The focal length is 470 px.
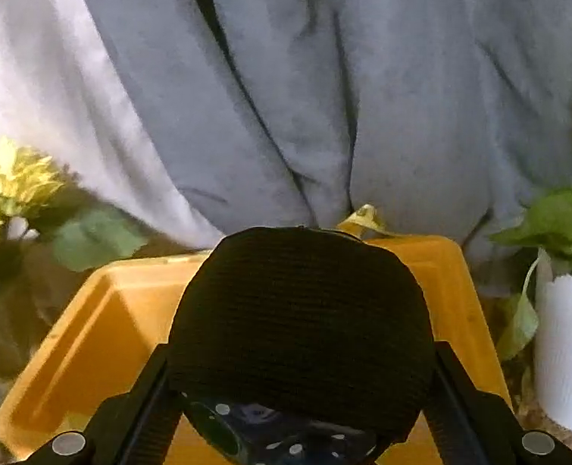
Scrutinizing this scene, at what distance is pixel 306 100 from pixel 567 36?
0.22m

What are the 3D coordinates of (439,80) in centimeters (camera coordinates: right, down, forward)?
(10.9, -10.9, 30.8)

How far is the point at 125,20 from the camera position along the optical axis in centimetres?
33.7

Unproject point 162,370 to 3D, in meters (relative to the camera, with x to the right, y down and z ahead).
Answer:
(-0.027, 0.030, 0.098)

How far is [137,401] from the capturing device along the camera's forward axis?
0.288 ft

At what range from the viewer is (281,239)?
0.10m

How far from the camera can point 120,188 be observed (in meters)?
0.45

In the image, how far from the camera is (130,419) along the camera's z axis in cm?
8.3

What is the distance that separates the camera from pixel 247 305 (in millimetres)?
91

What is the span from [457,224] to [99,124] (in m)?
0.35

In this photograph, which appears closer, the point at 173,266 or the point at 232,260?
the point at 232,260

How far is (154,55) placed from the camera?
345mm

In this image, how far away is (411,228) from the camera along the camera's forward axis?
0.39 m

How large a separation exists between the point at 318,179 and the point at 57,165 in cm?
24.9

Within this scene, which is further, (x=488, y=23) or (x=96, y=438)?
(x=488, y=23)

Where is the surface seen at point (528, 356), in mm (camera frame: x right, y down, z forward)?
(223, 116, 380)

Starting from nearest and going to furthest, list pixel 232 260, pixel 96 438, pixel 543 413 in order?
pixel 96 438 < pixel 232 260 < pixel 543 413

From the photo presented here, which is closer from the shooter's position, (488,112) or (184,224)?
(488,112)

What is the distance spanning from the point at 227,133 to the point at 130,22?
0.12 metres

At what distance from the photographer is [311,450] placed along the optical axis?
8.6 centimetres

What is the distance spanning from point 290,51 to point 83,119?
0.22 meters

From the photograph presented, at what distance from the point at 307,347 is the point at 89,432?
0.151 feet

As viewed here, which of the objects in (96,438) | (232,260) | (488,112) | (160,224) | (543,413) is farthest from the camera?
(160,224)
